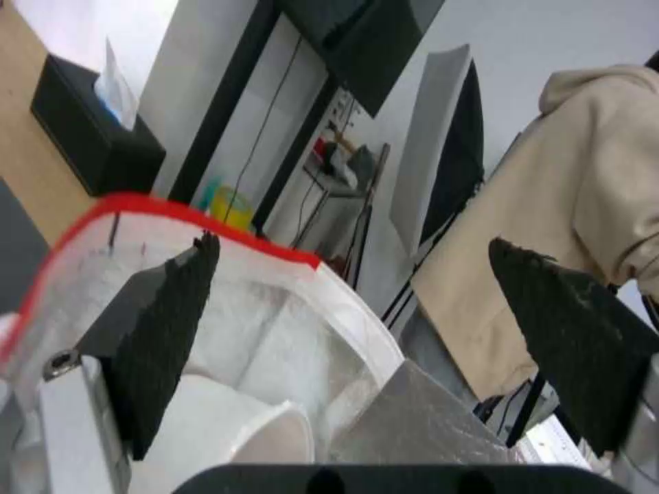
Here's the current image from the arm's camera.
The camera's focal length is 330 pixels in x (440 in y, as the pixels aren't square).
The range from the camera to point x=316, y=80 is 4.0 feet.
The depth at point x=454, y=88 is 4.3 feet.
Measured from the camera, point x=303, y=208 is 5.6 feet away.
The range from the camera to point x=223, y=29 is 2.7 feet.
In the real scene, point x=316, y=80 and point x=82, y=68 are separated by 2.4 feet, point to point.
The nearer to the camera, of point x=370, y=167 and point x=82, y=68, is point x=82, y=68.
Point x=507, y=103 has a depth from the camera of 8.0 feet.
